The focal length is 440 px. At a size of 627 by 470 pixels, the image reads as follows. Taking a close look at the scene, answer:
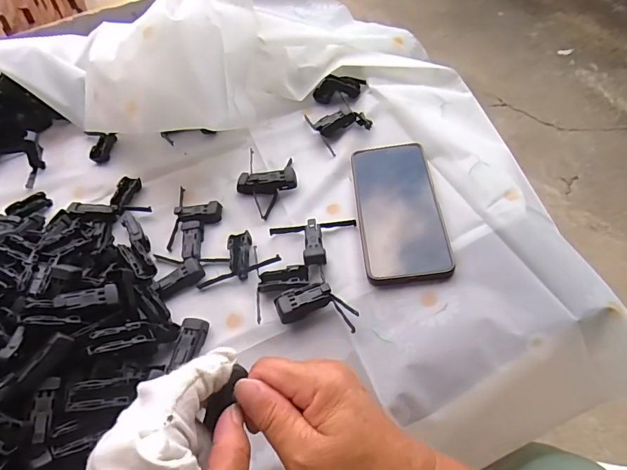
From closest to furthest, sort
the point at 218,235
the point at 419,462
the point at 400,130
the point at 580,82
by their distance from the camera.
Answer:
the point at 419,462
the point at 218,235
the point at 400,130
the point at 580,82

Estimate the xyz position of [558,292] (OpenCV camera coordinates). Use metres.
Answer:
(0.197, 0.046, 0.350)

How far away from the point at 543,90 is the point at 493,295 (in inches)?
44.85

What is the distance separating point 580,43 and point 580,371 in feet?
4.986

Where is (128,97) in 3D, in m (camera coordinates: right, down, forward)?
(-0.190, -0.141, 0.447)

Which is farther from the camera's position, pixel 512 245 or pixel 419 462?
pixel 512 245

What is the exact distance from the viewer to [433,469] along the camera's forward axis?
0.777 feet

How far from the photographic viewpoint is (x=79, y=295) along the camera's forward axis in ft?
1.152

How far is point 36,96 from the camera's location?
566 mm

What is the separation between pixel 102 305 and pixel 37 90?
1.225ft

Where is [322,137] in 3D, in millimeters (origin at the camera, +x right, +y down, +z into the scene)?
(10, -113, 506)

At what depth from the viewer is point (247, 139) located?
527 millimetres

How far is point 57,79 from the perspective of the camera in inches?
22.19

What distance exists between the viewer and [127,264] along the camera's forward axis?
408 millimetres

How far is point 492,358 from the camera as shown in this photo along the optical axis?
336 mm

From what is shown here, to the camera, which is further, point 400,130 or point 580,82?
point 580,82

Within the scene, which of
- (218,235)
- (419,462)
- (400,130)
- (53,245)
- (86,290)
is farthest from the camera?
(400,130)

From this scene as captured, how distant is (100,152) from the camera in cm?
54.0

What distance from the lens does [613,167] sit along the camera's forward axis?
1.105m

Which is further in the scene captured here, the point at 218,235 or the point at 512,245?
the point at 218,235

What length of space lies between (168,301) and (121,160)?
23.0 cm

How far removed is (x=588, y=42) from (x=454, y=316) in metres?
1.543
